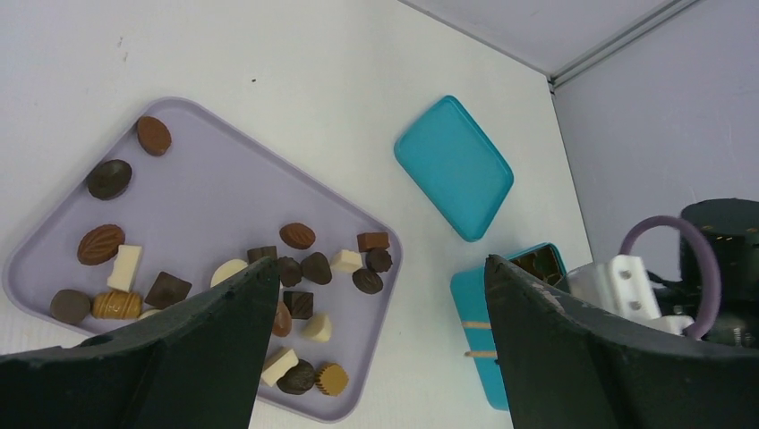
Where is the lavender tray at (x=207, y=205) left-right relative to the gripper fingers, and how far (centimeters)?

Left: 16.5 centimeters

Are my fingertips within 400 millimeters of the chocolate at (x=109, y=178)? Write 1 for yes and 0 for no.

1

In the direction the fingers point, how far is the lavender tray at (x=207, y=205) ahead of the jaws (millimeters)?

159 millimeters

